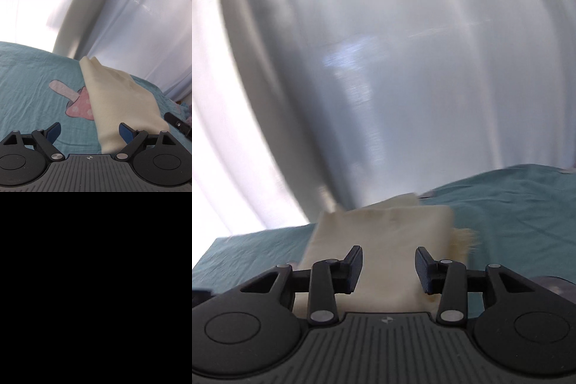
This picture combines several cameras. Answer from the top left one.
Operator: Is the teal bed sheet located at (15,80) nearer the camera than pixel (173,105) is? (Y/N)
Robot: Y
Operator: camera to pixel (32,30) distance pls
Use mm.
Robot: Approximately 297 millimeters.
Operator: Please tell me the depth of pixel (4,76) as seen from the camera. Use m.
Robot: It's roughly 0.197 meters from the lens.
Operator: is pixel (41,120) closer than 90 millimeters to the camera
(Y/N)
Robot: N
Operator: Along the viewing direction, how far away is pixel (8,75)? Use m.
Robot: About 0.204 meters from the camera.
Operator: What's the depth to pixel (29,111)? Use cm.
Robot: Somewhere near 18.6 centimeters.
